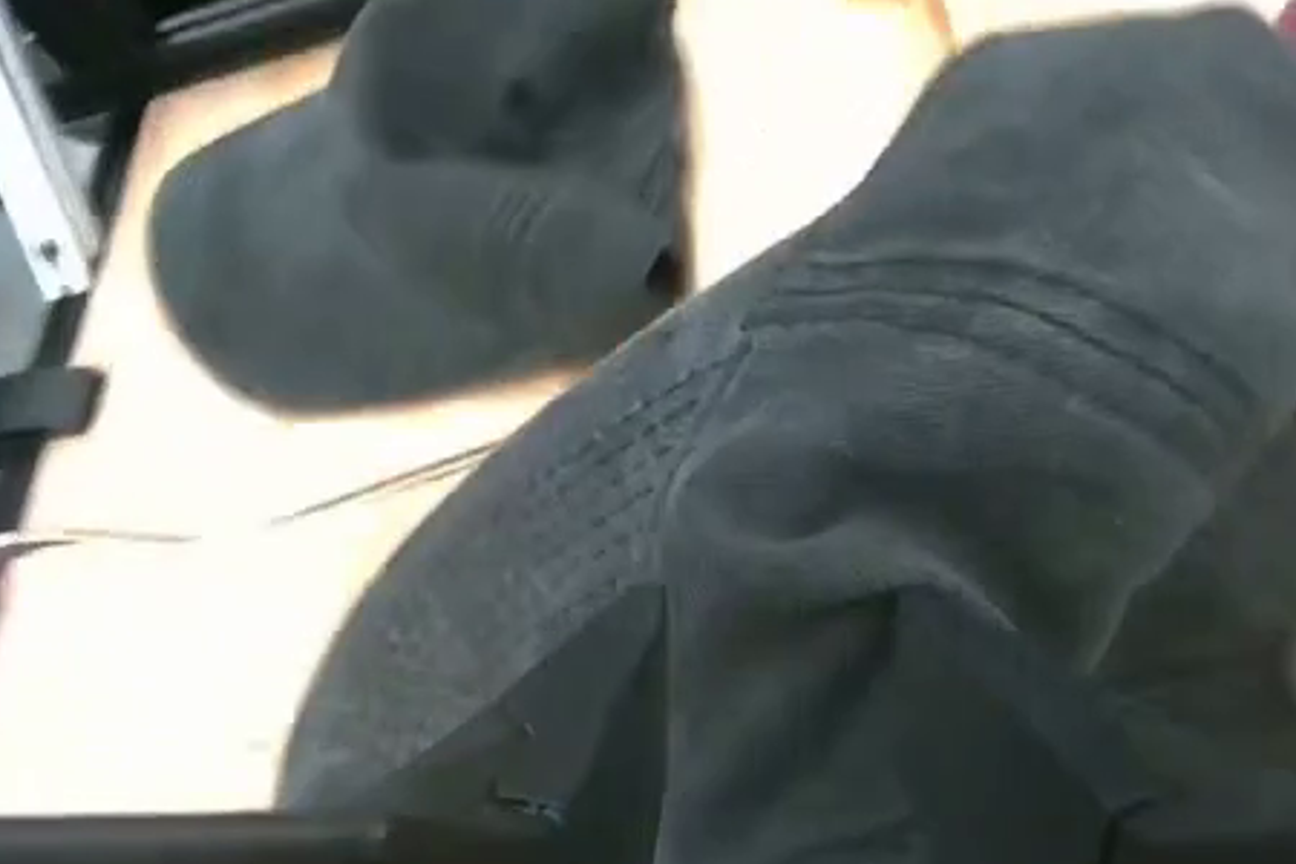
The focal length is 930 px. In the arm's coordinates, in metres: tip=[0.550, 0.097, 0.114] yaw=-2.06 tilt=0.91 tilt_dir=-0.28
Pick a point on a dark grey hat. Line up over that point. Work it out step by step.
Dark grey hat: pixel (943, 372)
Going straight down, the gripper lands at: (788, 621)
Error right in the image ~ 0.022 m
Error up in the image ~ 0.031 m
Image right, in the arm's axes = (cos(yaw), sin(yaw)) = (cos(-2.06), sin(-2.06)) = (-0.470, -0.883)
Image up, in the arm's axes = (-sin(yaw), cos(yaw)) = (0.883, -0.470)
Move = error right * image right + error up * image up = 0.022 * (-0.470, -0.883) + 0.031 * (0.883, -0.470) = (0.017, -0.034) m
Goal = tip + move = (0.550, 0.097) + (0.017, -0.034) = (0.567, 0.063) m
Length of the move = sqrt(0.017**2 + (-0.034)**2) = 0.038 m
Lined up before the move (within 0.02 m)? 0.038 >= 0.02, so no
